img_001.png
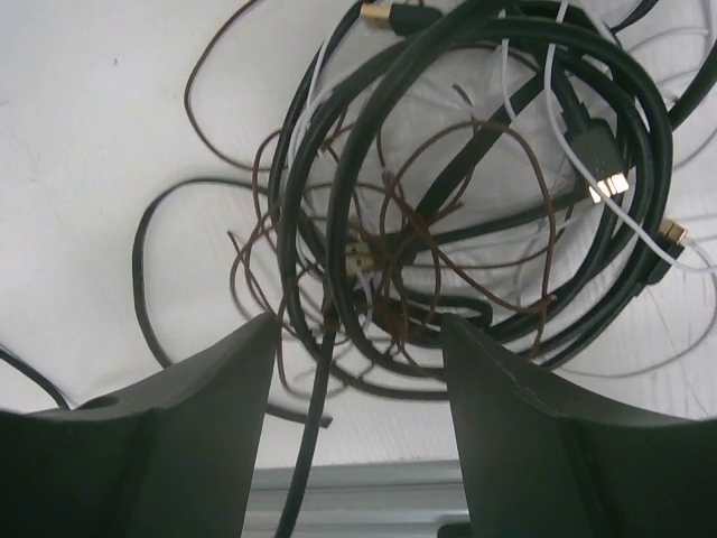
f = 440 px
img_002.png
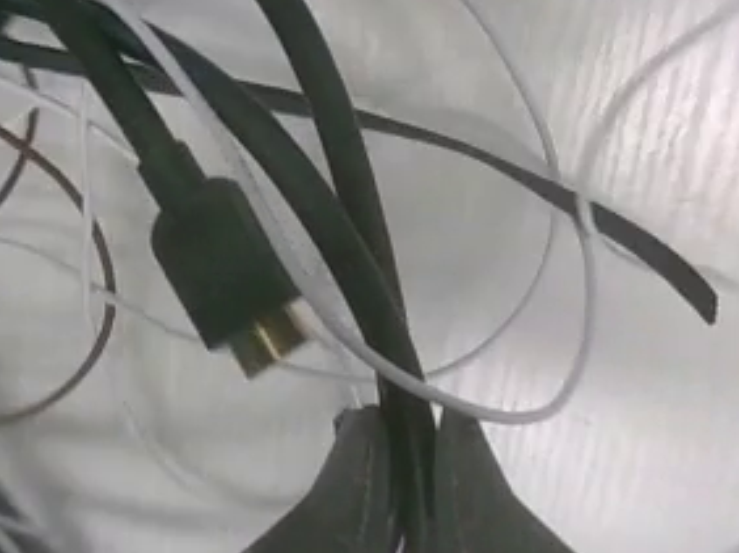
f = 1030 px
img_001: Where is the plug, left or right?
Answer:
right
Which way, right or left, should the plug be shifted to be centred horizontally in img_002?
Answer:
right
